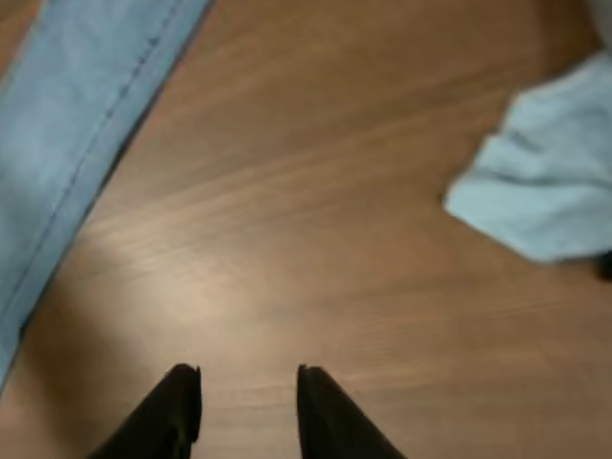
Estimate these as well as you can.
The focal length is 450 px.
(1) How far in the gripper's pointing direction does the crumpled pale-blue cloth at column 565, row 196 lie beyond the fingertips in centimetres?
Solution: 13.5 centimetres
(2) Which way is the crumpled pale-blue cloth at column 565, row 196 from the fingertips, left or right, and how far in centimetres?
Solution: 15.6 centimetres right
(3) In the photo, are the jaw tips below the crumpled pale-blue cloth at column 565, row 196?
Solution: yes
